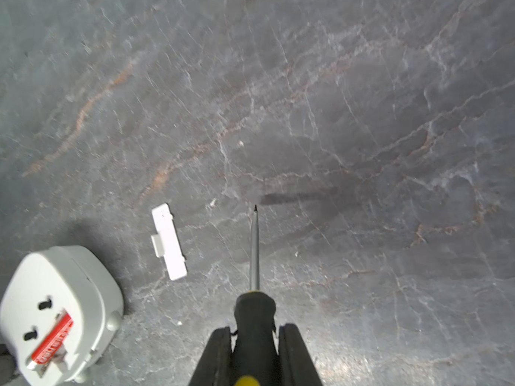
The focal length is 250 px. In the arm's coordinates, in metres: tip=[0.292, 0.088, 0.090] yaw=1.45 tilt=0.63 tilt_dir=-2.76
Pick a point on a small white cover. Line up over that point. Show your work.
Small white cover: at (169, 241)
Going straight down, the gripper lands at: (295, 293)
Error right in the picture ≈ -0.105 m
Error up in the picture ≈ 0.032 m
Picture right, in the arm's axes = (cos(yaw), sin(yaw)) = (cos(1.45), sin(1.45)) = (0.121, 0.993)
Picture up, in the arm's axes = (-sin(yaw), cos(yaw)) = (-0.993, 0.121)
Move = error right * picture right + error up * picture up = -0.105 * (0.121, 0.993) + 0.032 * (-0.993, 0.121) = (-0.044, -0.100) m
New position = tip + move = (0.292, 0.088) + (-0.044, -0.100) = (0.248, -0.012) m
Distance to move = sqrt((-0.044)^2 + (-0.100)^2) = 0.109 m
Lined up already (within 0.02 m)? 0.109 >= 0.02, so no
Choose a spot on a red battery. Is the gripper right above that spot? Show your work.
Red battery: at (53, 339)
Going straight down, the gripper lands at: (295, 293)
Error right in the picture ≈ -0.183 m
Error up in the picture ≈ -0.040 m
Picture right, in the arm's axes = (cos(yaw), sin(yaw)) = (cos(1.45), sin(1.45)) = (0.121, 0.993)
Picture up, in the arm's axes = (-sin(yaw), cos(yaw)) = (-0.993, 0.121)
Move = error right * picture right + error up * picture up = -0.183 * (0.121, 0.993) + (-0.040) * (-0.993, 0.121) = (0.018, -0.187) m
New position = tip + move = (0.292, 0.088) + (0.018, -0.187) = (0.310, -0.099) m
Distance to move = sqrt(0.018^2 + (-0.187)^2) = 0.188 m
Lined up (within 0.02 m)? 0.188 >= 0.02, so no
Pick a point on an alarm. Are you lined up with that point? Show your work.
Alarm: at (68, 275)
Going straight down, the gripper lands at: (295, 293)
Error right in the picture ≈ -0.177 m
Error up in the picture ≈ 0.006 m
Picture right, in the arm's axes = (cos(yaw), sin(yaw)) = (cos(1.45), sin(1.45)) = (0.121, 0.993)
Picture up, in the arm's axes = (-sin(yaw), cos(yaw)) = (-0.993, 0.121)
Move = error right * picture right + error up * picture up = -0.177 * (0.121, 0.993) + 0.006 * (-0.993, 0.121) = (-0.027, -0.175) m
New position = tip + move = (0.292, 0.088) + (-0.027, -0.175) = (0.265, -0.087) m
Distance to move = sqrt((-0.027)^2 + (-0.175)^2) = 0.177 m
Lined up (within 0.02 m)? 0.177 >= 0.02, so no
